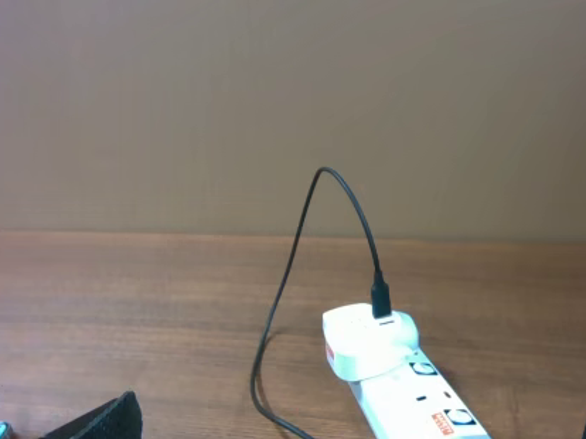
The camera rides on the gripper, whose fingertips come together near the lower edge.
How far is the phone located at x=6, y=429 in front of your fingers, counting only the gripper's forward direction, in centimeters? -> 17.4
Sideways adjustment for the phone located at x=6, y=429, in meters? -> left 0.260
